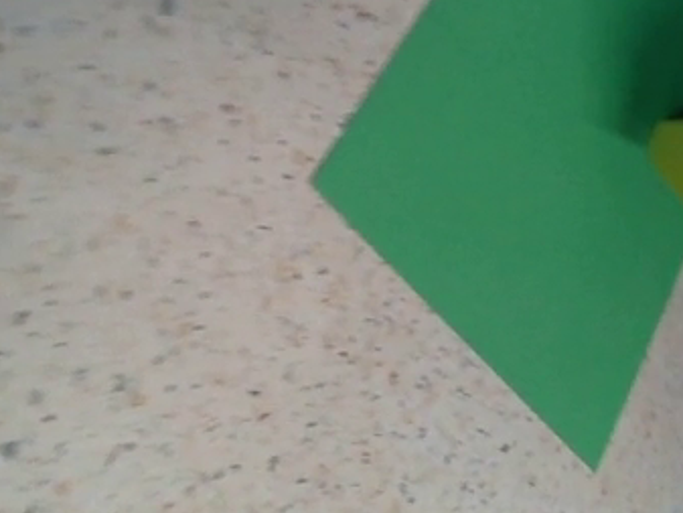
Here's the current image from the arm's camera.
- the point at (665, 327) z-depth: 36.0 centimeters
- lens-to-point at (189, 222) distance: 19.4 centimeters
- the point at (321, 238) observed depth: 22.2 centimeters
